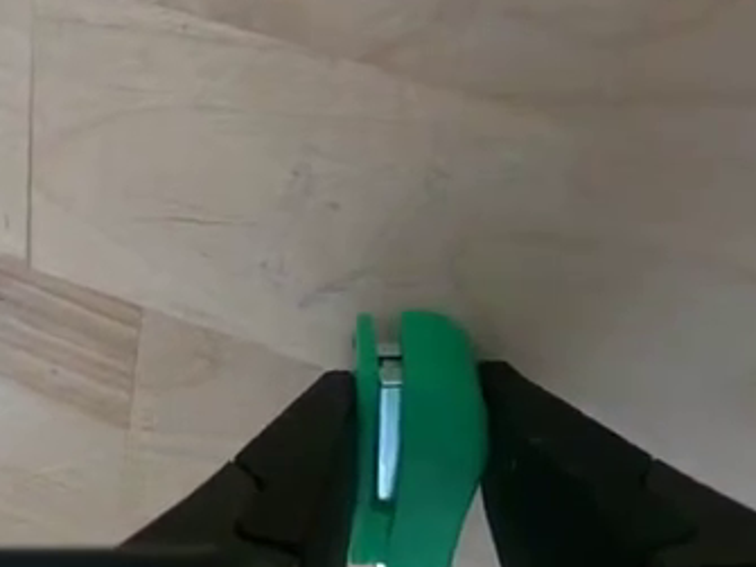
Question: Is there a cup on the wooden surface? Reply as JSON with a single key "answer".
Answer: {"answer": "no"}

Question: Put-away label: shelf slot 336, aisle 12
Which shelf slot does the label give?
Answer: Slot 336

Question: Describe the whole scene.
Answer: A pair of black gripper fingers holds a small green object with a strip of shiny metal along it. Below it is a pale wooden surface with visible grain, a few marks and seams between the boards. Nothing else is on the part of the surface in view.

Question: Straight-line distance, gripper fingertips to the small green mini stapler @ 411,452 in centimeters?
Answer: 2 centimeters

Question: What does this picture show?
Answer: A black gripper is holding a small green object with a metal strip over a light wooden surface.

